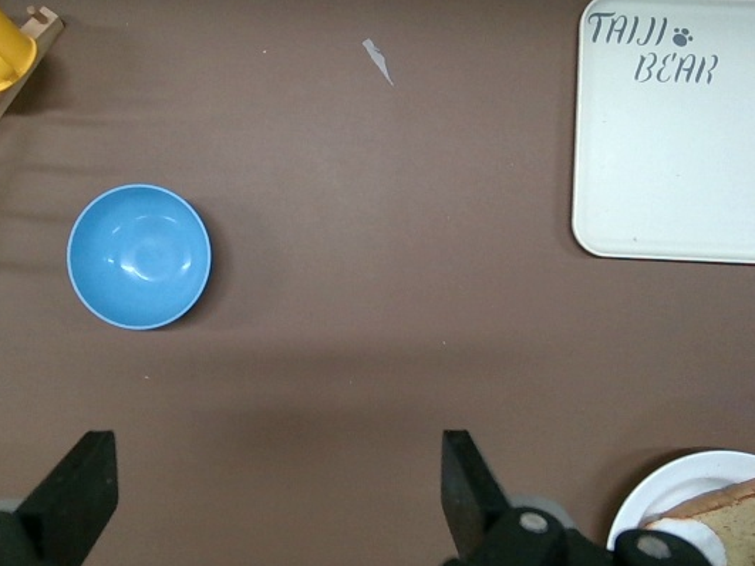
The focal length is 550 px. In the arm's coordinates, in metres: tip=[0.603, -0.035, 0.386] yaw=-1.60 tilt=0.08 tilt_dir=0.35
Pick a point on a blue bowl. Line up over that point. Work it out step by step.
Blue bowl: at (138, 245)
Spot straight below the gripper: (318, 290)
Offset right in the image ≈ -0.178 m
Offset up in the image ≈ 0.049 m
Image right, in the arm's axes = (cos(yaw), sin(yaw)) = (cos(-1.60), sin(-1.60)) = (-0.029, -1.000)
Image up, in the arm's axes = (-sin(yaw), cos(yaw)) = (1.000, -0.029)
Move = offset right * image right + offset up * image up = -0.178 * (-0.029, -1.000) + 0.049 * (1.000, -0.029) = (0.054, 0.177) m
Goal = tip + move = (0.603, -0.035) + (0.054, 0.177) = (0.657, 0.142) m
Distance to move = sqrt(0.054^2 + 0.177^2) = 0.185 m
Lined up before moving (within 0.02 m)? 0.185 >= 0.02, so no
